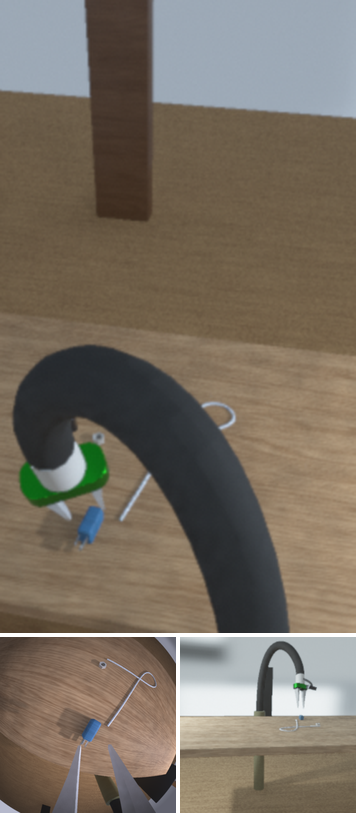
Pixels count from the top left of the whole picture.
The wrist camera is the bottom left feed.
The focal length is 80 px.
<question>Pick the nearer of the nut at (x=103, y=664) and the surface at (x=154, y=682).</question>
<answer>the nut at (x=103, y=664)</answer>
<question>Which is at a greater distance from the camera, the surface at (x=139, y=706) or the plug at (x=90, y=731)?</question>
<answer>the surface at (x=139, y=706)</answer>
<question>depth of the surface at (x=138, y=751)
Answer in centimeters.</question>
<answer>23.3 centimeters</answer>
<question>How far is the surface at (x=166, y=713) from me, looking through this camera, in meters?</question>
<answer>0.252 meters</answer>
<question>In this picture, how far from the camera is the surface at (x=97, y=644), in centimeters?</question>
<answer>16.7 centimeters</answer>
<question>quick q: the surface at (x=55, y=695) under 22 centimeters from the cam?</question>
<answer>yes</answer>
